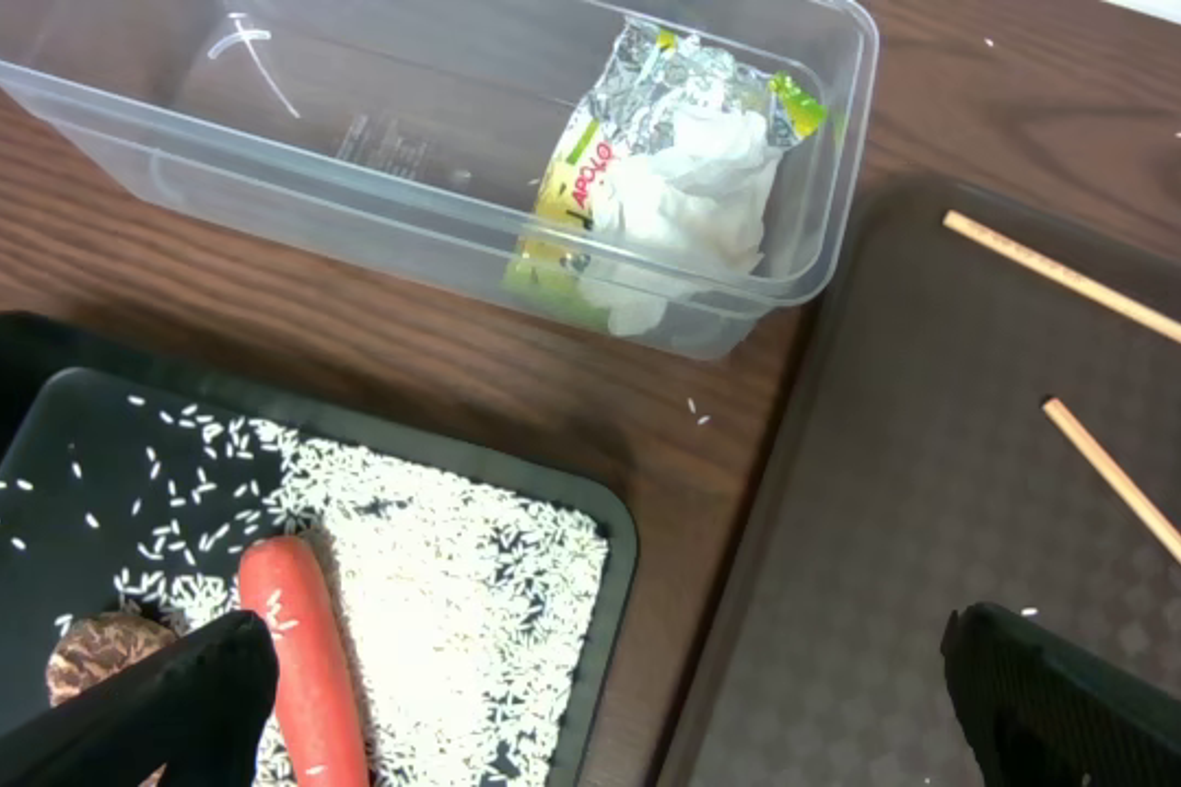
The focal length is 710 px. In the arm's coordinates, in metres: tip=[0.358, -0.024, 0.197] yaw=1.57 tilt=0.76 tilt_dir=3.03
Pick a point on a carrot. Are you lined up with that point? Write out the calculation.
Carrot: at (285, 593)
Going straight down, the gripper lands at: (557, 625)
Error right in the image ≈ -0.099 m
Error up in the image ≈ 0.011 m
Image right, in the arm's axes = (cos(yaw), sin(yaw)) = (cos(1.57), sin(1.57)) = (0.001, 1.000)
Image up, in the arm's axes = (-sin(yaw), cos(yaw)) = (-1.000, 0.001)
Move = error right × image right + error up × image up = -0.099 × (0.001, 1.000) + 0.011 × (-1.000, 0.001) = (-0.011, -0.099) m
Target = tip + move = (0.358, -0.024) + (-0.011, -0.099) = (0.347, -0.123) m
Distance to move = √((-0.011)² + (-0.099)²) = 0.100 m
Lined up (within 0.02 m)? 0.100 ≥ 0.02, so no
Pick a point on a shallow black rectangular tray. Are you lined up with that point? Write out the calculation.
Shallow black rectangular tray: at (18, 405)
Going straight down, the gripper lands at: (557, 625)
Error right in the image ≈ -0.223 m
Error up in the image ≈ 0.084 m
Image right, in the arm's axes = (cos(yaw), sin(yaw)) = (cos(1.57), sin(1.57)) = (0.001, 1.000)
Image up, in the arm's axes = (-sin(yaw), cos(yaw)) = (-1.000, 0.001)
Move = error right × image right + error up × image up = -0.223 × (0.001, 1.000) + 0.084 × (-1.000, 0.001) = (-0.084, -0.223) m
Target = tip + move = (0.358, -0.024) + (-0.084, -0.223) = (0.274, -0.247) m
Distance to move = √((-0.084)² + (-0.223)²) = 0.238 m
Lined up (within 0.02 m)? 0.238 ≥ 0.02, so no
